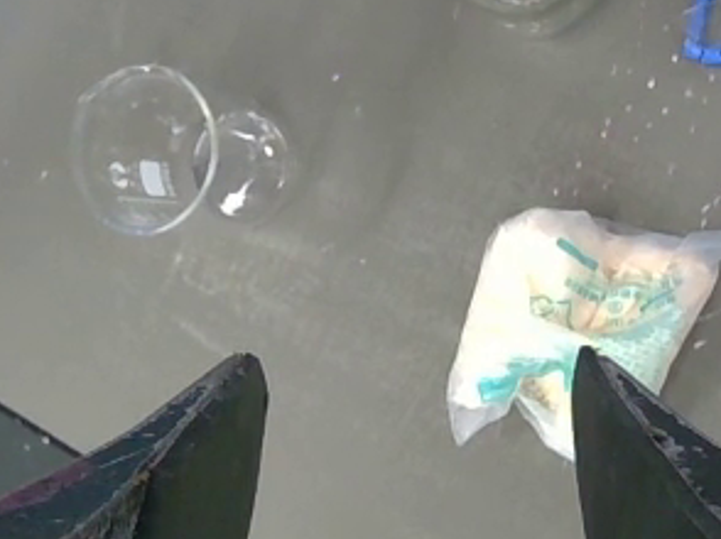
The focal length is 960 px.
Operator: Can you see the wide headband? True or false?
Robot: false
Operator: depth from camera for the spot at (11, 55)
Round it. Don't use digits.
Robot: forty-four centimetres
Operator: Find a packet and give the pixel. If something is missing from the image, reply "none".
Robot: (582, 322)
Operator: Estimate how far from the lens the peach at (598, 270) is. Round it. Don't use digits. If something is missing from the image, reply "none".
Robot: none
